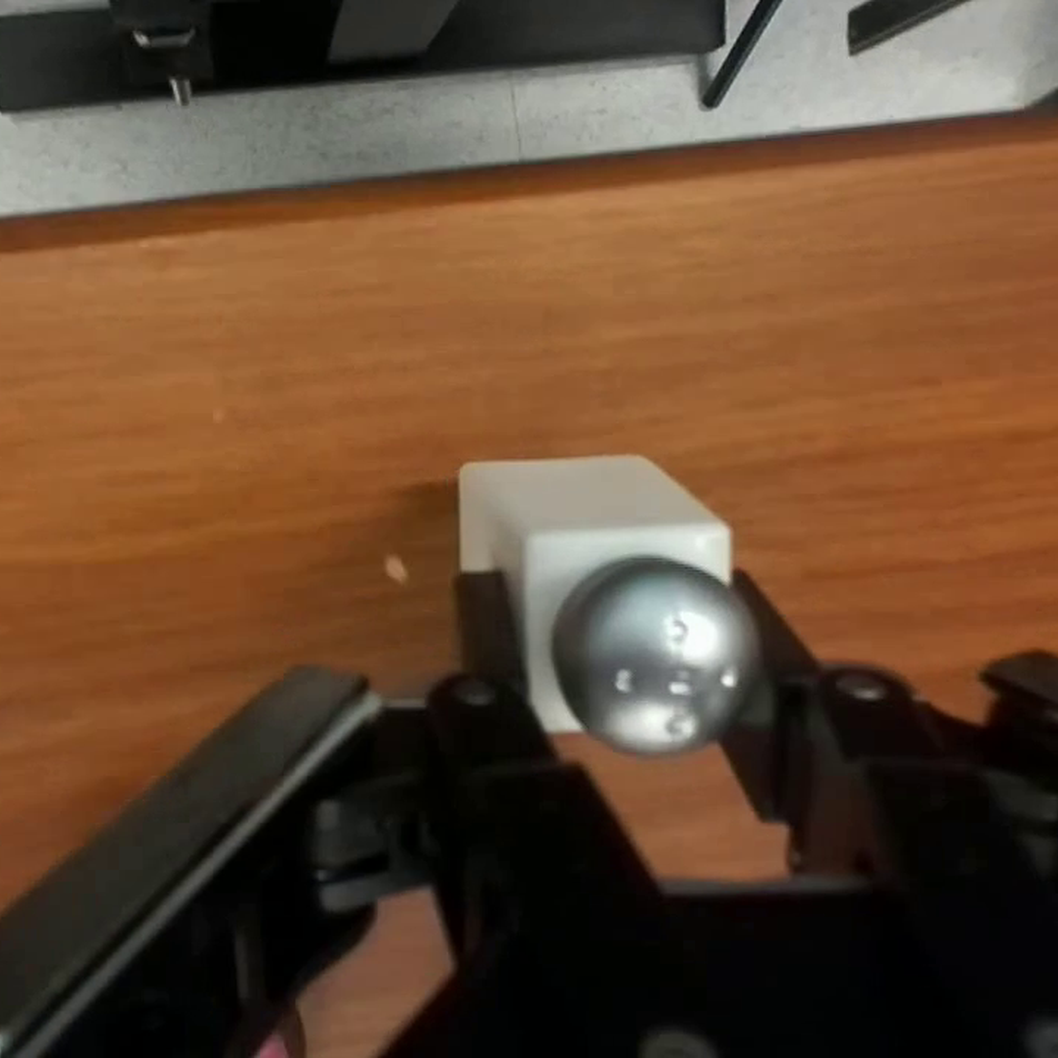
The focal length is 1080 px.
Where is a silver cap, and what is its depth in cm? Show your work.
Location: (656, 656)
Opposite edges: (636, 559), (678, 749)
Size in the image = sqrt((678 - 636)^2 + (749 - 559)^2) = 195 px
True size ≈ 2.6 cm
Depth = focal length * true size / size in the image = 1080 * 2.6 / 195 = 14.4 cm
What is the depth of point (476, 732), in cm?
11.7
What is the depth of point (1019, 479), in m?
0.241
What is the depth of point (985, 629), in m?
0.247
